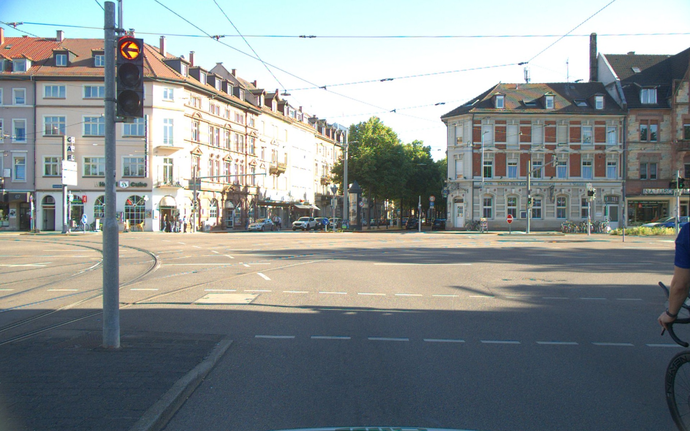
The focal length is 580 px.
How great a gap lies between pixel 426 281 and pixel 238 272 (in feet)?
14.9

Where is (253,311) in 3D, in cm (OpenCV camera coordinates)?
(-142, 139, 850)

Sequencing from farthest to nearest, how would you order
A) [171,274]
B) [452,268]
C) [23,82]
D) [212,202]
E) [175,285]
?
[212,202] > [23,82] > [452,268] > [171,274] > [175,285]

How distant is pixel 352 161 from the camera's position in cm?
6882

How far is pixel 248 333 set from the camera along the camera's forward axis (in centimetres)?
719

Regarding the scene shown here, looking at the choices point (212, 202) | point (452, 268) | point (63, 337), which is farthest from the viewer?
point (212, 202)

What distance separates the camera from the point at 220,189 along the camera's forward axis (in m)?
66.8

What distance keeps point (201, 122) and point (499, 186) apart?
31.9 m

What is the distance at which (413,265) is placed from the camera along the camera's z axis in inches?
637

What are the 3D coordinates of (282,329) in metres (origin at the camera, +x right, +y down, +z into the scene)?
(-0.88, 1.45, 7.53)

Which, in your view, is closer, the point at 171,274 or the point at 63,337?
the point at 63,337

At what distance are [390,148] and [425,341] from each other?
63603mm

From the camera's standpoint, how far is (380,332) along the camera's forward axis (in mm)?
7391

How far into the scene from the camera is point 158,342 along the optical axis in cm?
647

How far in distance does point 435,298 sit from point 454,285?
192cm

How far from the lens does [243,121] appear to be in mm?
72689

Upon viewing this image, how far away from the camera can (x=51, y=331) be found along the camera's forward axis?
693 centimetres

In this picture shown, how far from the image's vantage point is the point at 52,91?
5714cm

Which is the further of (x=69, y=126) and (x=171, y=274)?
(x=69, y=126)

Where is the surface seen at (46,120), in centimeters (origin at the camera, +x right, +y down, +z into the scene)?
(-2994, -862, 5720)

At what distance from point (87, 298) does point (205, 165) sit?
181ft

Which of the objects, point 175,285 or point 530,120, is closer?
point 175,285

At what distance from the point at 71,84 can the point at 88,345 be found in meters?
58.1
